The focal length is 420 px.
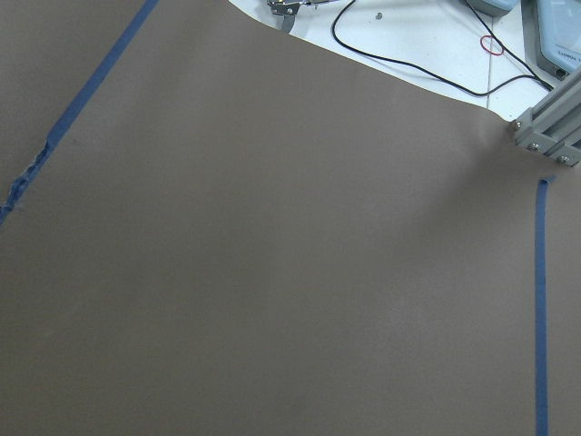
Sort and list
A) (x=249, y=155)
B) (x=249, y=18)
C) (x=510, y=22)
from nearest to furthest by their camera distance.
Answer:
(x=249, y=155)
(x=249, y=18)
(x=510, y=22)

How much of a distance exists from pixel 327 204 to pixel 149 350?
0.17 m

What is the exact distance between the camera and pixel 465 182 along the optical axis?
377 mm

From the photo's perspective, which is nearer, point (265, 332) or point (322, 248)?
point (265, 332)

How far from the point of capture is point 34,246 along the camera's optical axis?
268mm

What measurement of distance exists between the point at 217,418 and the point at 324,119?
250 mm

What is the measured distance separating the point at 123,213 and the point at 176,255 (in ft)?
0.16

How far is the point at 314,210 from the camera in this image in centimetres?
32.8

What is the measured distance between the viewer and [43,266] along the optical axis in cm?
26.4

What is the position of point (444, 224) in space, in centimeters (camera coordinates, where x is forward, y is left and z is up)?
(35.2, -12.8, -0.4)

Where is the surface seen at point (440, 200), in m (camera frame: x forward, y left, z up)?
(0.362, -0.128, 0.017)

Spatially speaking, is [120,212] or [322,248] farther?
[322,248]

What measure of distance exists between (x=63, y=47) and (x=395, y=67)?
41.6cm

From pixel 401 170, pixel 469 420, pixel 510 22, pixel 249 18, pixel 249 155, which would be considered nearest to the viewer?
pixel 469 420

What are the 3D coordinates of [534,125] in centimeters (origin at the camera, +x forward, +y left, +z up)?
(38.7, -22.3, 8.7)

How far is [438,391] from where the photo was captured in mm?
288

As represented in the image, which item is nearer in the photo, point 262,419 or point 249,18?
point 262,419

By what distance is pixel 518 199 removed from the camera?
38.4 centimetres

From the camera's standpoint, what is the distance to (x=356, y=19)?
0.61 m

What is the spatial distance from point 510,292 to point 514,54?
1.601 feet

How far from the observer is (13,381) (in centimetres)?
23.5

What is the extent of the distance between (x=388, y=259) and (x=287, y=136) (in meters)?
0.13

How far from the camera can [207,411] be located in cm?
25.1
